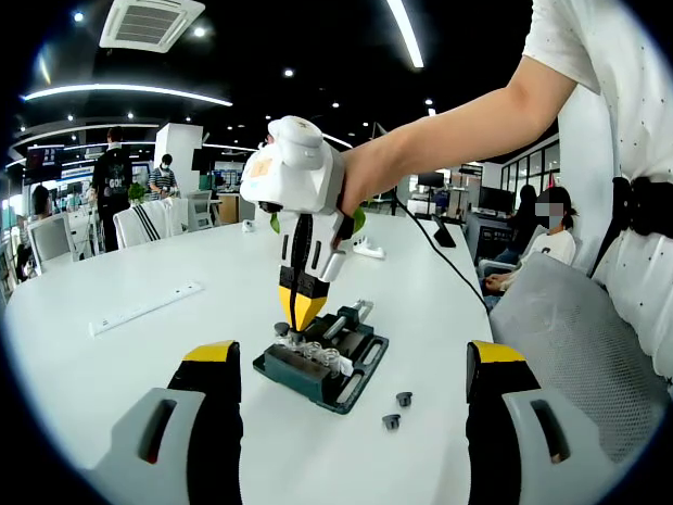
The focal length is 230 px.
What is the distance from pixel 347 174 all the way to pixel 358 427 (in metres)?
0.253

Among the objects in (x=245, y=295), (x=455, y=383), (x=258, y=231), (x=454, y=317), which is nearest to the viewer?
(x=455, y=383)

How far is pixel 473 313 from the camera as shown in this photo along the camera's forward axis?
396 millimetres

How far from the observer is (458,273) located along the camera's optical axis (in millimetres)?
601

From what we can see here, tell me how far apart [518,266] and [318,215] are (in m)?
1.389

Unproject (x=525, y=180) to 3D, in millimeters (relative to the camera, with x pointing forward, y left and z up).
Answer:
(3311, -3895, 1463)

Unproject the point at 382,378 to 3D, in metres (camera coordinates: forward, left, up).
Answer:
(0.251, -0.056, -0.159)

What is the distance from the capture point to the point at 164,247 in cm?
70.5

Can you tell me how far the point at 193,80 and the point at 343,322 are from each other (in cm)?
431.7

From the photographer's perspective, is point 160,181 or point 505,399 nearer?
point 505,399

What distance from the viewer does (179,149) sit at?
13.126 feet

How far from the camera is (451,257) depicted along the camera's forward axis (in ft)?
2.483

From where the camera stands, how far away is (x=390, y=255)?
775 millimetres

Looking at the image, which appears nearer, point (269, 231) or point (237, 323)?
point (237, 323)

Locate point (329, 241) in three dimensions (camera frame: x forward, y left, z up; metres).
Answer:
(0.206, 0.006, 0.010)

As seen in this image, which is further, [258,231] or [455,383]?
[258,231]

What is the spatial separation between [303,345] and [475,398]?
0.670 ft

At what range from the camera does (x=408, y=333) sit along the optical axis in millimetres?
345

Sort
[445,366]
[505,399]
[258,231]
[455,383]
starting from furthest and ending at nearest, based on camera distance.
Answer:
[258,231]
[445,366]
[455,383]
[505,399]

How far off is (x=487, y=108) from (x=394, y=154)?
0.115 meters

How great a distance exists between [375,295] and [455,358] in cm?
22.9

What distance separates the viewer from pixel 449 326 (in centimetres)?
35.8

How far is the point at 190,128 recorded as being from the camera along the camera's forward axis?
13.371 ft
